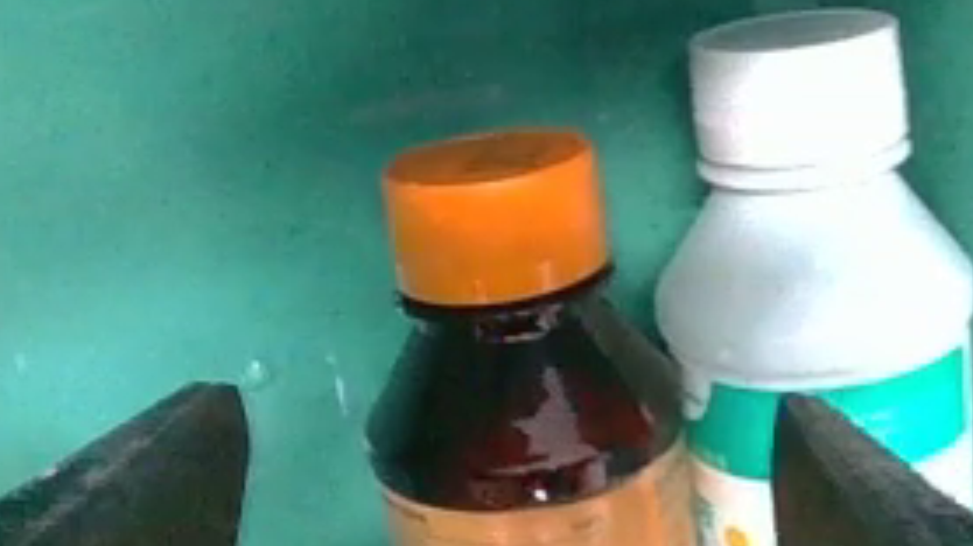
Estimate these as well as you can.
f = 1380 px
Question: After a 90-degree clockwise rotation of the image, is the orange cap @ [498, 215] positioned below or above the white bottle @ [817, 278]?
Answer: Above.

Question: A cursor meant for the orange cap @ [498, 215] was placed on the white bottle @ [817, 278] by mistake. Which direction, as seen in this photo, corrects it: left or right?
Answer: Left.

